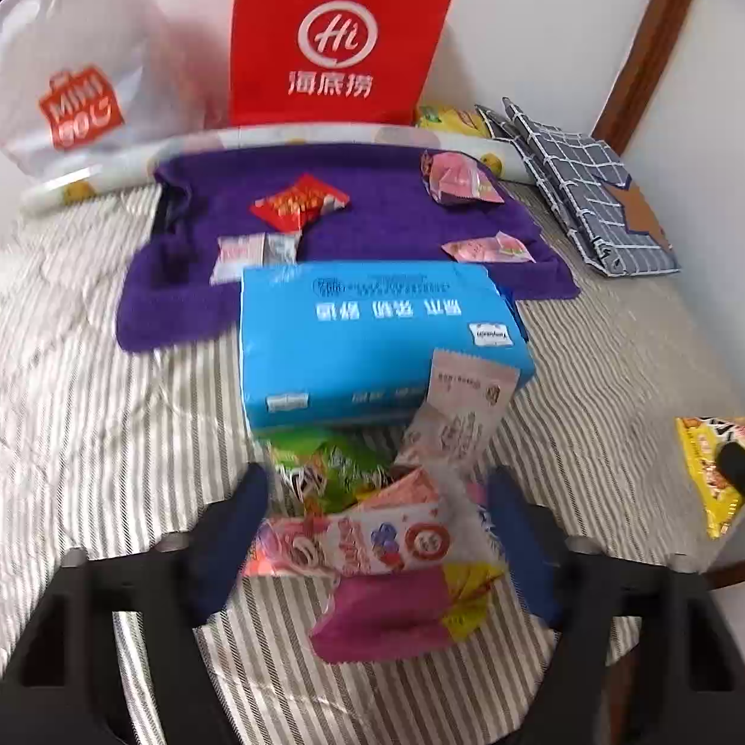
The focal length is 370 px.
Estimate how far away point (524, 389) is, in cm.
25.4
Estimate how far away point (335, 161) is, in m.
0.34
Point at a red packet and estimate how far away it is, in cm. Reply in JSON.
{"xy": [299, 205], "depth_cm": 28.0}
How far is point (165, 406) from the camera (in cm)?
19.6
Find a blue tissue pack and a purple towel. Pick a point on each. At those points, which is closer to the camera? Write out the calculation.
Blue tissue pack: pixel (339, 340), depth: about 17.1 cm
Purple towel: pixel (169, 302), depth: about 19.5 cm
Comparison: 17.1 < 19.5
Answer: blue tissue pack
